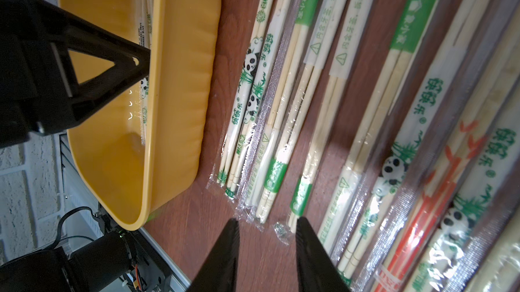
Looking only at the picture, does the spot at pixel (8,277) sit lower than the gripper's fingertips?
yes
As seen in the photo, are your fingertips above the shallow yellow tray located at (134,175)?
no
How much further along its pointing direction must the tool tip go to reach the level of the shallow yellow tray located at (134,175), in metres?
0.112 metres
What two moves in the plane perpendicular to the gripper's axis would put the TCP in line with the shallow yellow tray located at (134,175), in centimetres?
left by 16.1 centimetres, down by 6.6 centimetres
